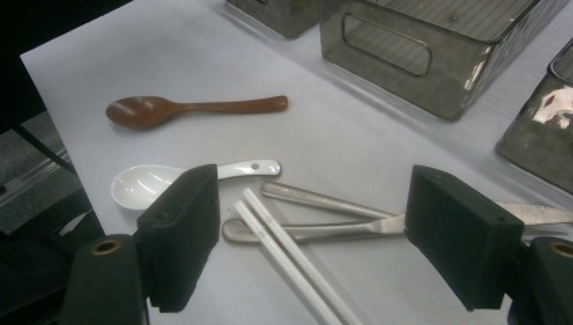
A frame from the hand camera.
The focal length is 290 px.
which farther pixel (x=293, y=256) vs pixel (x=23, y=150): pixel (x=23, y=150)
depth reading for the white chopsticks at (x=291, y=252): 7.8 inches
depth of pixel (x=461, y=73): 8.0 inches
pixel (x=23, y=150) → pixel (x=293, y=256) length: 60.3 inches
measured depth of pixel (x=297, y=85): 11.6 inches
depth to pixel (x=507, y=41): 7.7 inches
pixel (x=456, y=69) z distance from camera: 8.0 inches
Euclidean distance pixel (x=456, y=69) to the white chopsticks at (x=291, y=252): 6.7 inches
